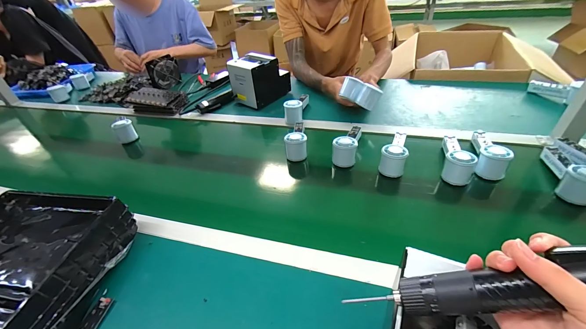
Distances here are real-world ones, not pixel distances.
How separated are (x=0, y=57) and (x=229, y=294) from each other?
1.83 metres

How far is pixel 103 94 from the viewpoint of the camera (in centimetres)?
108.0

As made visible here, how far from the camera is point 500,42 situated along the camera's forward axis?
1235 millimetres

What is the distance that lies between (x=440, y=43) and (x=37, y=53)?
2212mm

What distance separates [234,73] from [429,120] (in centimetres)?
63.7

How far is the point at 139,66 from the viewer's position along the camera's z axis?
121.1cm

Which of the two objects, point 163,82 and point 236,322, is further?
point 163,82

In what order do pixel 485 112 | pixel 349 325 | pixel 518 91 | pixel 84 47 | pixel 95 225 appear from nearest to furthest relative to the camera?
pixel 349 325 < pixel 95 225 < pixel 485 112 < pixel 518 91 < pixel 84 47

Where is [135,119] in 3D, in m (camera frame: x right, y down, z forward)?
(-0.619, -0.178, 1.032)

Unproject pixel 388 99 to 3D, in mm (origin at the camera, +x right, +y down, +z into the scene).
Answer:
(319, -218, 880)

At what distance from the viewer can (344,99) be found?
2.561 ft

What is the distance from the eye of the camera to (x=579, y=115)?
58.5 centimetres

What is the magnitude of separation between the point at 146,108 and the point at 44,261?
0.70 metres

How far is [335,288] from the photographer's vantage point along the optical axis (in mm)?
422

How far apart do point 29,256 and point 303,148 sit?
0.56 metres

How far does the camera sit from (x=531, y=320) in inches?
8.68

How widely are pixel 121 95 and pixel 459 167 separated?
1.22 meters

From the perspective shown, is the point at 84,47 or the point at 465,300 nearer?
the point at 465,300

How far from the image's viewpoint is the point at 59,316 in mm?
391

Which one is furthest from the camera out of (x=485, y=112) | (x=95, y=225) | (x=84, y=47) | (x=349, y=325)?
(x=84, y=47)

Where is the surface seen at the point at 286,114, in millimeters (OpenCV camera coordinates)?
(-20, -154, 815)

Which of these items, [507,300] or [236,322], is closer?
[507,300]

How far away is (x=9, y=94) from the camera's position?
113.4 cm
